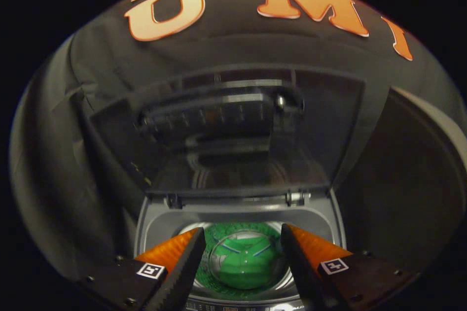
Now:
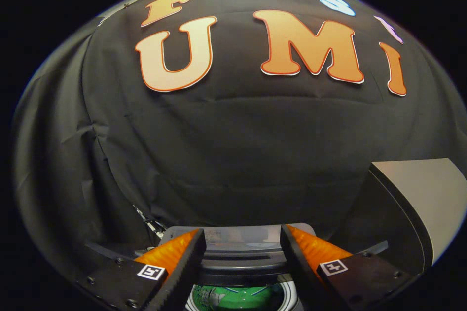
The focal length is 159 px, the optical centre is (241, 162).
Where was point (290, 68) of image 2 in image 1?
[289, 12]
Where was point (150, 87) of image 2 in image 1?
[139, 39]
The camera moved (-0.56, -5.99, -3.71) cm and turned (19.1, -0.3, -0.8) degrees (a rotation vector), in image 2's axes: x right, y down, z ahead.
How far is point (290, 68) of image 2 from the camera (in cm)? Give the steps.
Match in image 1: (289, 12)
Lens distortion: too large to triangulate
Estimated depth ≈ 37.3 cm
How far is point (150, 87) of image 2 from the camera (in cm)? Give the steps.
Match in image 1: (139, 39)
Lens distortion: too large to triangulate
Estimated depth ≈ 44.3 cm
